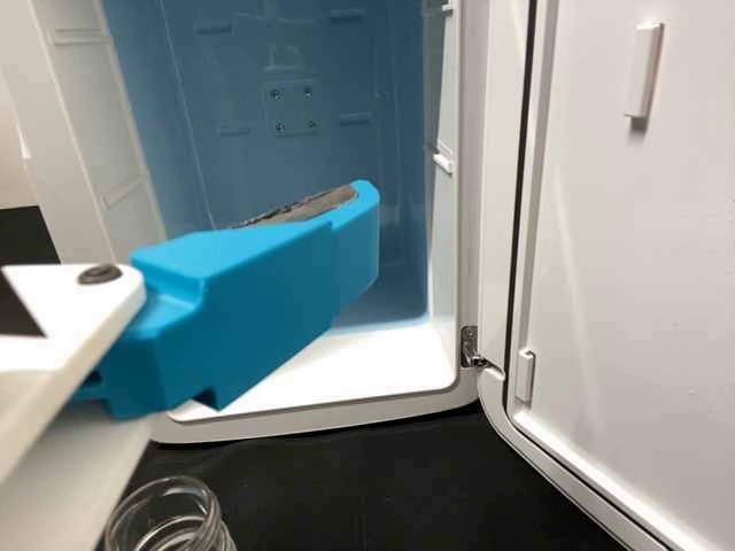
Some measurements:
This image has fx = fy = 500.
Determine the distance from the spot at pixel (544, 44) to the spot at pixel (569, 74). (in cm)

1.9 centimeters.

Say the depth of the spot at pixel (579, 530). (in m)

0.292 meters.

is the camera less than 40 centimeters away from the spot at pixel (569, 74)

Yes.

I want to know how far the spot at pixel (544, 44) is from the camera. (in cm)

23.3 centimeters.

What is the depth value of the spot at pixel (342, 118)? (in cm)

45.6 centimeters.

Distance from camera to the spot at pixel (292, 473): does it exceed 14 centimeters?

Yes.

